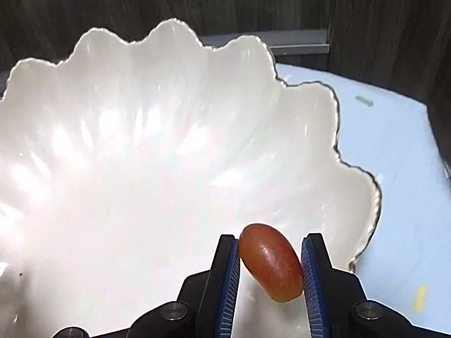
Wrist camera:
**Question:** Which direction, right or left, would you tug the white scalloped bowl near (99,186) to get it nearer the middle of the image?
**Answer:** right

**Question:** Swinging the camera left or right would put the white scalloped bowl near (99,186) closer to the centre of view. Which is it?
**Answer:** left

